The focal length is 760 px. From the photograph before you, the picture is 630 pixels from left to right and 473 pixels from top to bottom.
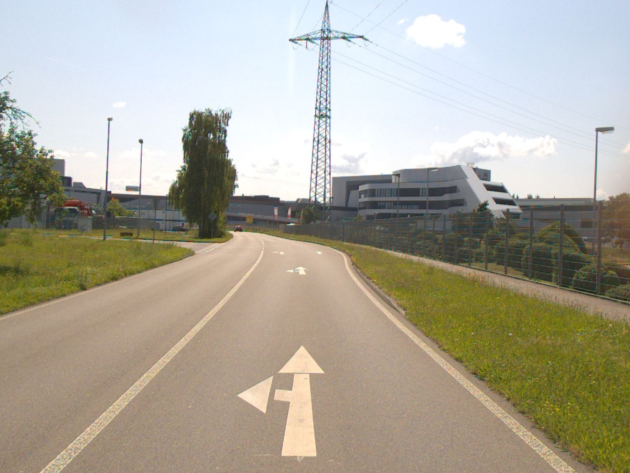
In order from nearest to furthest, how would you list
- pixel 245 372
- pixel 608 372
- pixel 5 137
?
pixel 608 372 < pixel 245 372 < pixel 5 137

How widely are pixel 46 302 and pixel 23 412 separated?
9.67 meters

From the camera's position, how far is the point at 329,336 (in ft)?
36.1

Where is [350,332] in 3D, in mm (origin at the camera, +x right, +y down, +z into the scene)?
(531, 1374, 11407)

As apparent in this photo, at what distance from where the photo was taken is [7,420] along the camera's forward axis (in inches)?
241

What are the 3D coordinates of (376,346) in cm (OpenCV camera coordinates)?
(83, 140, 1013)

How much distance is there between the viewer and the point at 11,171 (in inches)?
925

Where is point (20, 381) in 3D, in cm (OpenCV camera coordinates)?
(-295, 138, 764)

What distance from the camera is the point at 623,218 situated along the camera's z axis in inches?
642

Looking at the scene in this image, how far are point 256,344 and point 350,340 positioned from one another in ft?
4.59

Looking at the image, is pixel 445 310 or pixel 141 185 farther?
pixel 141 185

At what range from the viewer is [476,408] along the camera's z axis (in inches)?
261

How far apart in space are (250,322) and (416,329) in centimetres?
274

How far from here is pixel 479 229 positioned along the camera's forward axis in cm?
2888

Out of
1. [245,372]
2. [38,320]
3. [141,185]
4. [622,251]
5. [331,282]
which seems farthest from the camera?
[141,185]

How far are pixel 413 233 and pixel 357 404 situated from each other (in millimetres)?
37138

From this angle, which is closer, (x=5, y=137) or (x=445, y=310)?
(x=445, y=310)

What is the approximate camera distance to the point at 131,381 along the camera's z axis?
771cm

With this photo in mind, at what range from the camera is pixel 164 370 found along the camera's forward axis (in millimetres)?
8261

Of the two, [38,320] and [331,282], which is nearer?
[38,320]

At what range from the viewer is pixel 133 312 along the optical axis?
1399 cm

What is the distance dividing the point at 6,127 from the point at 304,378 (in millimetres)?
19659

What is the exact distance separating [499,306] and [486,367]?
6085mm
